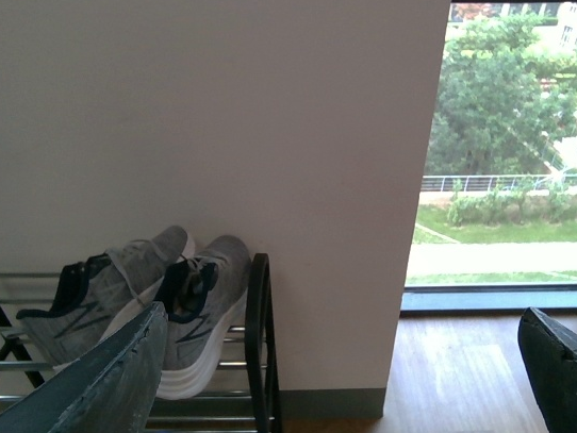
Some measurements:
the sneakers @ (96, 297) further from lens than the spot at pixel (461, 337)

nope

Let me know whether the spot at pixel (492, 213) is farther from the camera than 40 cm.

yep

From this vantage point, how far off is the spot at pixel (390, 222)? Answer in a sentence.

Looking through the camera, the spot at pixel (390, 222) is about 62.5 cm away.

